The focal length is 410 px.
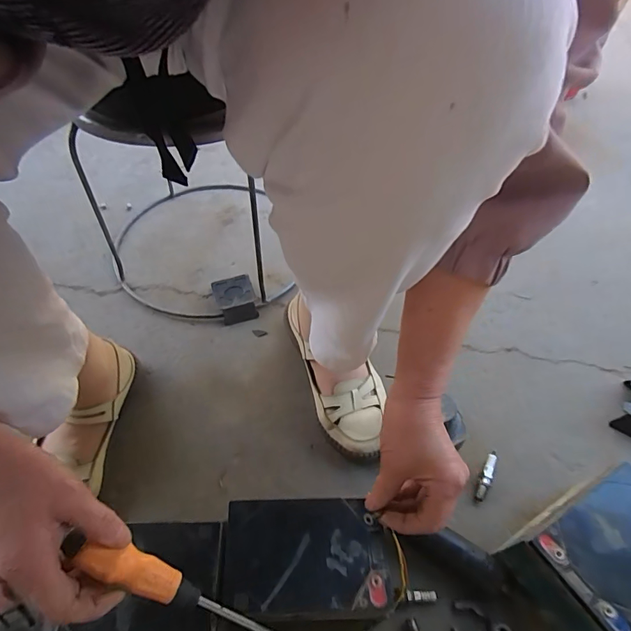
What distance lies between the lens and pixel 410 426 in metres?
0.355

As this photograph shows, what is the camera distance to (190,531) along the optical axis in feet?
1.190

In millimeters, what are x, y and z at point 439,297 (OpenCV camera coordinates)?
(98, -12, 339)

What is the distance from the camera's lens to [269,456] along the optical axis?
518 mm

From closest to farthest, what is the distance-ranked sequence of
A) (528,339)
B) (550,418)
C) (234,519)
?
1. (234,519)
2. (550,418)
3. (528,339)

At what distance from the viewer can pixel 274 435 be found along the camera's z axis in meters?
0.535

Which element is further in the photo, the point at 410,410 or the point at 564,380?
the point at 564,380

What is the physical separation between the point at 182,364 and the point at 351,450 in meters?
0.274

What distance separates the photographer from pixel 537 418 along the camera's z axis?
0.572 meters

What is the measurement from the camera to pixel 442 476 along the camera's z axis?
334mm

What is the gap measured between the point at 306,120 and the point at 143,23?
0.314ft

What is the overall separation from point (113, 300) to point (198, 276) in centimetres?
14.2

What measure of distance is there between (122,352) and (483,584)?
0.494m

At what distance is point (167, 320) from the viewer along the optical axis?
0.638 m

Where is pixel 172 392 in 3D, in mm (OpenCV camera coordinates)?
(-203, 110, 561)

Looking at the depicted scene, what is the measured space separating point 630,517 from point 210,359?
51.8cm

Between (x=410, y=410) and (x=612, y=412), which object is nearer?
(x=410, y=410)

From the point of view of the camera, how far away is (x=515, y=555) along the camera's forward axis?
41.0cm

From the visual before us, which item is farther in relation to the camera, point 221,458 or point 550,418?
point 550,418

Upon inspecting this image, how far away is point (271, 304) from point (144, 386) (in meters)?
0.228

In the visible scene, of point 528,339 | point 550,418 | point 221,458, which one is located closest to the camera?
point 221,458

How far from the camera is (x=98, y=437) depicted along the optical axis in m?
0.459

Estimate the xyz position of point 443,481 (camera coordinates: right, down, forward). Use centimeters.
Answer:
(10.4, 13.9, 33.4)
